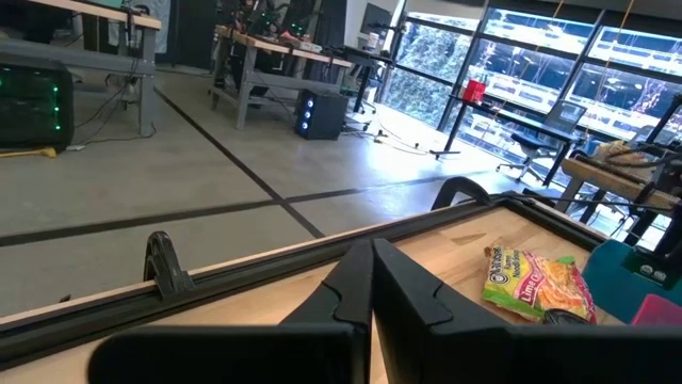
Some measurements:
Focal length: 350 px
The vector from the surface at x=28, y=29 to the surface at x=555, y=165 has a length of 4.65m.
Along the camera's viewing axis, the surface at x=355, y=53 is 3.66m out.
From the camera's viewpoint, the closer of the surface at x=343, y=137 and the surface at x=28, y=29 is the surface at x=28, y=29.
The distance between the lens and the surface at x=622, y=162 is 1.82m.
